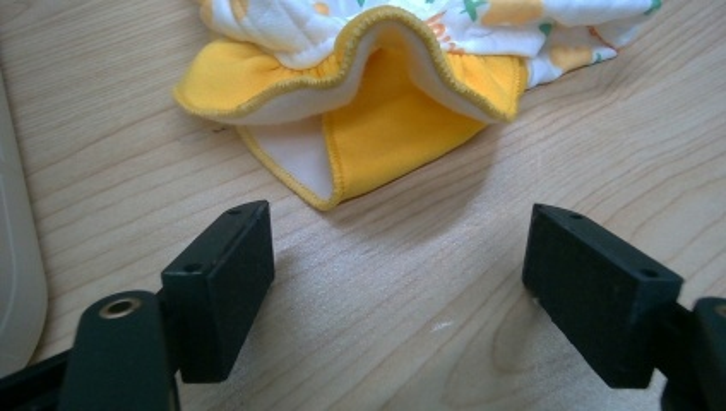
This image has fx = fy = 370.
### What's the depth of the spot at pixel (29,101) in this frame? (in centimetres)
13.5 centimetres.

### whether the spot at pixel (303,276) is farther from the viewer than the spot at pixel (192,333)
Yes.

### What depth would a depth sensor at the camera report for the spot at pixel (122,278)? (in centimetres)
10.4 centimetres.

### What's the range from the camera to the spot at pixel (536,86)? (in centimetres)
13.9 centimetres.

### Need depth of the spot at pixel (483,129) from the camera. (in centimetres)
12.9 centimetres.

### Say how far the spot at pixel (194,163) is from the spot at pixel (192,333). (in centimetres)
7.4 centimetres.

